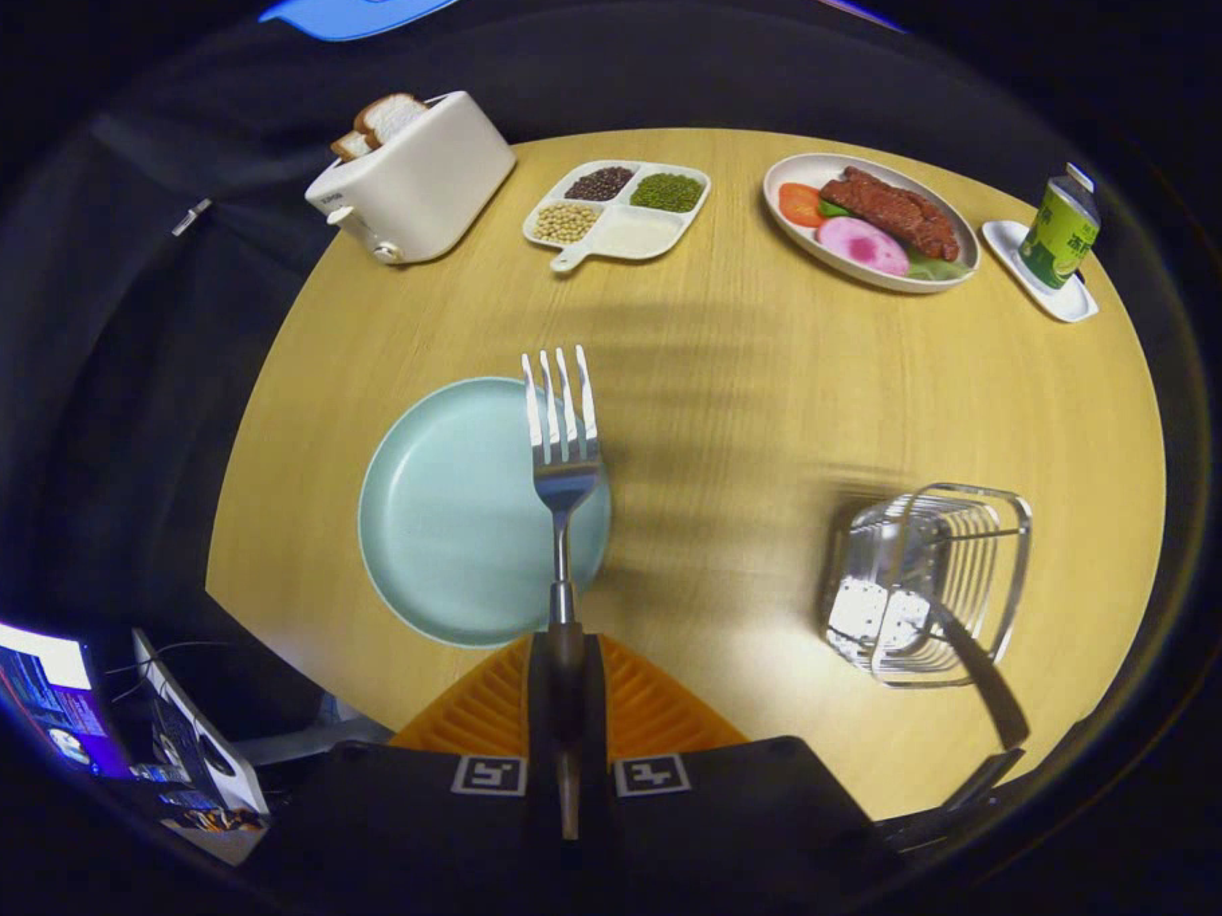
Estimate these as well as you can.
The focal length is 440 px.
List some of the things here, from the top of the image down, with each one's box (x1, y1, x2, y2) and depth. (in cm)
- white toaster: [304, 91, 515, 266]; 32.5 cm
- white divided dish: [523, 160, 711, 272]; 33.5 cm
- pink onion slice: [816, 216, 911, 276]; 26.0 cm
- light blue plate: [358, 378, 610, 648]; 31.6 cm

